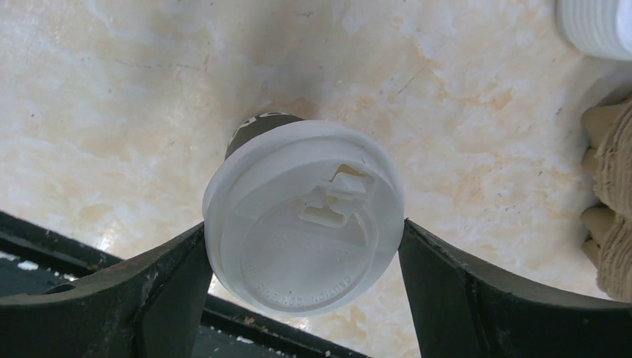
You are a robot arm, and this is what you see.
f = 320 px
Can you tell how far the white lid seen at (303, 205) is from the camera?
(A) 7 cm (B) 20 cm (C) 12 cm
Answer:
C
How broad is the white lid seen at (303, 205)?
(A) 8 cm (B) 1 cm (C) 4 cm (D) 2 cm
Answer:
A
